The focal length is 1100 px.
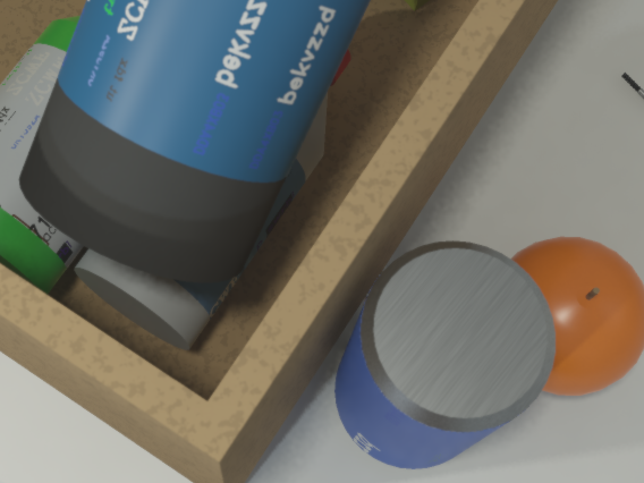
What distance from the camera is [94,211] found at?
0.356 meters

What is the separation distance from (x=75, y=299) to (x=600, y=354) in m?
0.225

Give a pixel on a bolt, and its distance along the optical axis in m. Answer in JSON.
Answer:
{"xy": [641, 91], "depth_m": 0.535}

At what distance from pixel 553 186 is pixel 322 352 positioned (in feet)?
0.491

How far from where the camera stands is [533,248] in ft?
1.516

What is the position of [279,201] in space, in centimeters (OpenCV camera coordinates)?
(-1.8, -1.7, 46.4)

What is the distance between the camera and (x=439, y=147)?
1.266 ft

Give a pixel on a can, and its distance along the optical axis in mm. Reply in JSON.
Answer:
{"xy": [443, 354], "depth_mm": 368}

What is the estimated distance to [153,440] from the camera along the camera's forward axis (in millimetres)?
387

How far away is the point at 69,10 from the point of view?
20.84 inches

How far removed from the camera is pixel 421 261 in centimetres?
37.7

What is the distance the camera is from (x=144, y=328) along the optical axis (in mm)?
481

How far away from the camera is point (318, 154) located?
0.476 m

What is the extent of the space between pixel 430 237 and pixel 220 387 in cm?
21.7

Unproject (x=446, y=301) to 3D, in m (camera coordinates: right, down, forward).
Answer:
(0.042, 0.020, 0.373)

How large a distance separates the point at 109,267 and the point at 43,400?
8.1 cm

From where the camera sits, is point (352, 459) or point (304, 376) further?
point (352, 459)
